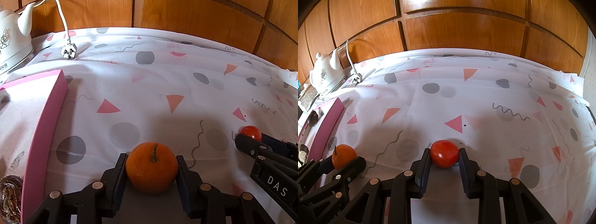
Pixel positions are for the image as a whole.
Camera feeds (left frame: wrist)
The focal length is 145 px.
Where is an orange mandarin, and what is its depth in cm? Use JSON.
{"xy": [152, 167], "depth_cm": 9.1}
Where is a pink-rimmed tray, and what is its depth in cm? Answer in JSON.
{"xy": [44, 126], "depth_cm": 10.4}
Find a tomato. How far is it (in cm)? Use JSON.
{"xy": [251, 132], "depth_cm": 14.1}
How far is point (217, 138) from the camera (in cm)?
15.1
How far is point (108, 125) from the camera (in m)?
0.14
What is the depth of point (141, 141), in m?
0.14
